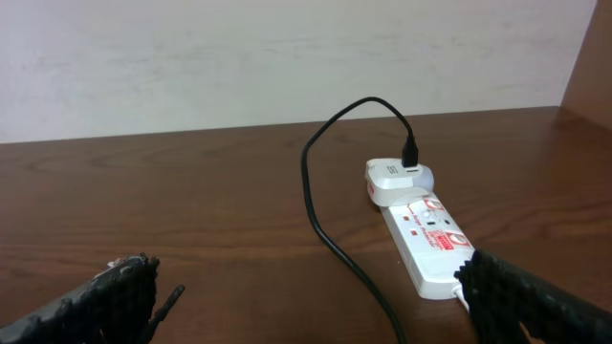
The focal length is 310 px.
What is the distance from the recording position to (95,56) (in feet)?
1.759

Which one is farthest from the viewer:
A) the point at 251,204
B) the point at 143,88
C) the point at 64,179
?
the point at 143,88

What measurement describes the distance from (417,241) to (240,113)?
16.81 inches

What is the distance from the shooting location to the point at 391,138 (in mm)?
549

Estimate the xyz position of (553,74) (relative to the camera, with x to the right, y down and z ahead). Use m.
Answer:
(0.498, -0.192, 0.611)

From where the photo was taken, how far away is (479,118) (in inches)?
23.70

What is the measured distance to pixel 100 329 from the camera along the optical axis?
70 mm

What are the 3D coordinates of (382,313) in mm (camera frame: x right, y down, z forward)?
(67, 122, 263)

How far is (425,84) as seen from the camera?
0.604 m

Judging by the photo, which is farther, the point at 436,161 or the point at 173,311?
the point at 436,161

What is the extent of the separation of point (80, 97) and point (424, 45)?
64.0 cm

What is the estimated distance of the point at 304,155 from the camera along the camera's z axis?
509 mm

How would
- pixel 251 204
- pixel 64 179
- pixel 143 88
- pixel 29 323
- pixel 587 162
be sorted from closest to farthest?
1. pixel 29 323
2. pixel 251 204
3. pixel 587 162
4. pixel 64 179
5. pixel 143 88

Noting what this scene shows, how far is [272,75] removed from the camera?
57.5cm

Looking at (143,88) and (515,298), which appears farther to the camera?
(143,88)

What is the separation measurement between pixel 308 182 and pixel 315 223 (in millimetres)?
90

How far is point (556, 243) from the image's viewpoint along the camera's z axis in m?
0.322

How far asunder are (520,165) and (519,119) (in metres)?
0.192

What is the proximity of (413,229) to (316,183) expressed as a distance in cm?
16.1

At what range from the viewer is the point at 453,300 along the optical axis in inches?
10.56

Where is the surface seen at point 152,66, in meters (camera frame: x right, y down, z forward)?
(-0.269, -0.187, 0.552)

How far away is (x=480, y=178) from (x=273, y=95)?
37.9 centimetres

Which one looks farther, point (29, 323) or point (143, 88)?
point (143, 88)
